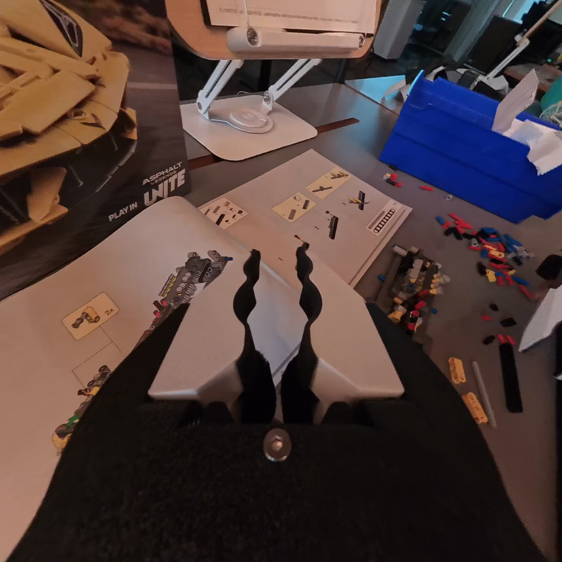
<question>Work out how far the spot at column 222, row 374 is from the camera's viewpoint.
A: 39 mm B: 117 mm C: 23 mm D: 68 mm</question>
<answer>D</answer>
<question>Which object has the greater depth, the spot at column 210, row 259 or the spot at column 450, row 212?
A: the spot at column 450, row 212 B: the spot at column 210, row 259</question>
<answer>A</answer>
<question>What's the range from the camera to the spot at column 162, row 62?
A: 102 mm B: 183 mm</question>
<answer>B</answer>
<question>Using depth, how far is the spot at column 151, row 143 from the spot at column 210, row 259?
A: 234 mm B: 117 mm</question>
<answer>B</answer>
<question>Work out how far the spot at column 502, row 116 is from the camera's viewpoint.
A: 314 mm B: 515 mm</question>
<answer>A</answer>
<question>If I drew a straight line from the spot at column 502, row 116 to the spot at column 162, row 371, how long would it be?
A: 478 mm B: 279 mm</question>
<answer>A</answer>
<question>Can you tell how far the spot at column 162, row 371 is from the camera?
A: 125 mm B: 226 mm C: 38 mm D: 69 mm</question>
<answer>D</answer>
